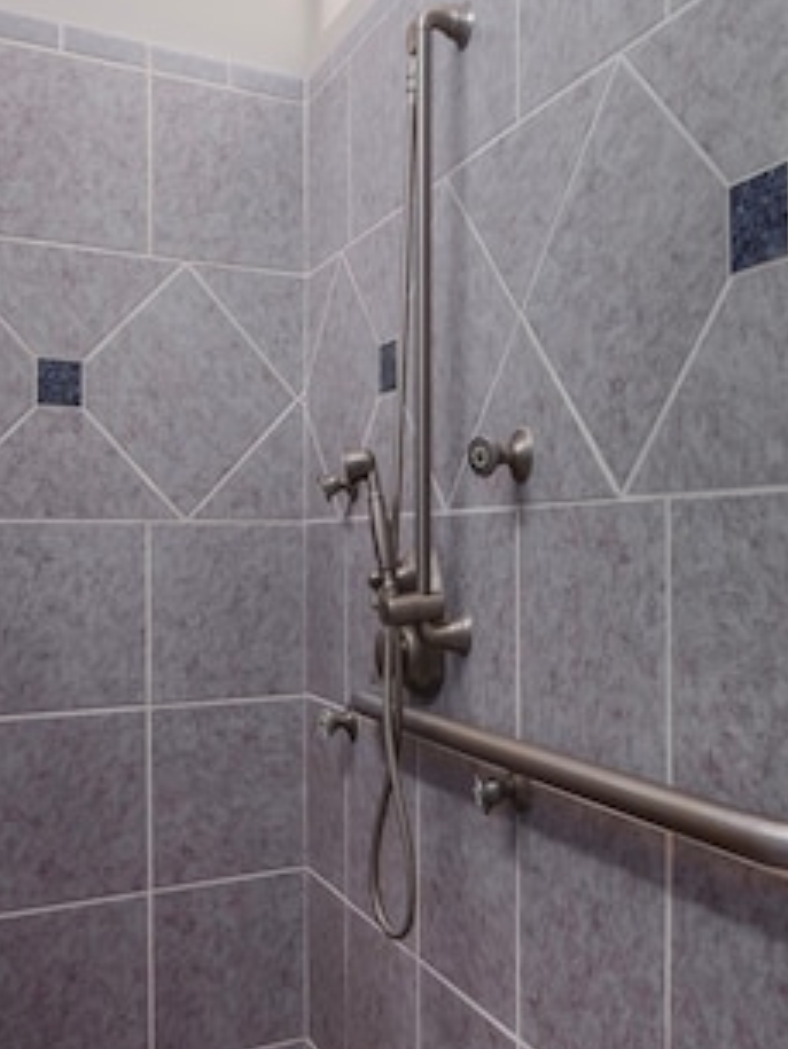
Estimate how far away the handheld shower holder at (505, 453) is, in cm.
124.8
